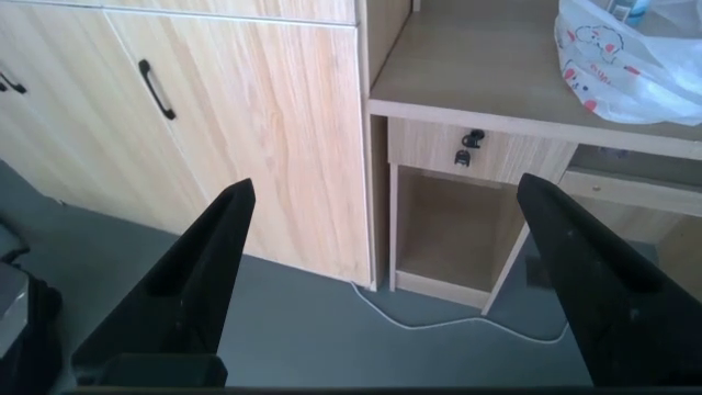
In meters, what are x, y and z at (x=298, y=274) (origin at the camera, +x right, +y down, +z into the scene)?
(-0.153, 0.200, 1.030)

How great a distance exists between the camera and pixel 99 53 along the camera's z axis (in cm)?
61.9

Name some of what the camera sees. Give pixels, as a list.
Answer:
- white cable [419,327]

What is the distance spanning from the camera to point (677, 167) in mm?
527

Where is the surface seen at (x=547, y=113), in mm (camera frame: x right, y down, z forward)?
(263, -123, 486)

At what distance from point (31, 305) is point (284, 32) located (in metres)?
0.836

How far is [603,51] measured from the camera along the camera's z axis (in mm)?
454

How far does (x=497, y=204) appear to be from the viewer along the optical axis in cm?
100.9

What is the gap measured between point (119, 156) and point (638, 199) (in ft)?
3.365

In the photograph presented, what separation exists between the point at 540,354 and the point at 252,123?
85.1cm

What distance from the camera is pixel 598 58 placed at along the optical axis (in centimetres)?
46.1

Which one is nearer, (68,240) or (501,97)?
(501,97)

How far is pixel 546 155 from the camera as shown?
0.525 m

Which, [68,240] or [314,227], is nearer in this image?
[314,227]

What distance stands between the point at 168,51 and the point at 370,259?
57.2 centimetres

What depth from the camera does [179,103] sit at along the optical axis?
2.128 ft

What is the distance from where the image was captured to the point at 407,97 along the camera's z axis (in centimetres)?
52.6
